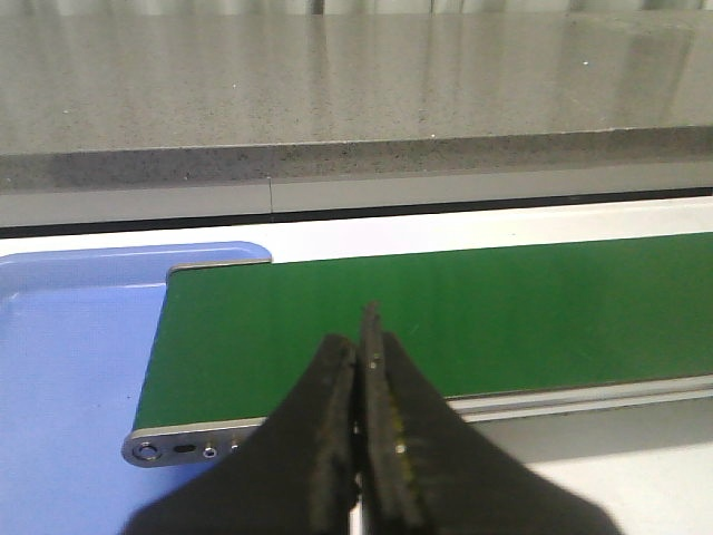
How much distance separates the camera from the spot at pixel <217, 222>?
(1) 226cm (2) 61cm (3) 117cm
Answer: 2
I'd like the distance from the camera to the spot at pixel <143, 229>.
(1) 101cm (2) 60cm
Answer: 2
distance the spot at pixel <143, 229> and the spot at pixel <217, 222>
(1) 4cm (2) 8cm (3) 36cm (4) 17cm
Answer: 2
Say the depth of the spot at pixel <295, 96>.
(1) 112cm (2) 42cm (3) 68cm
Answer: 3
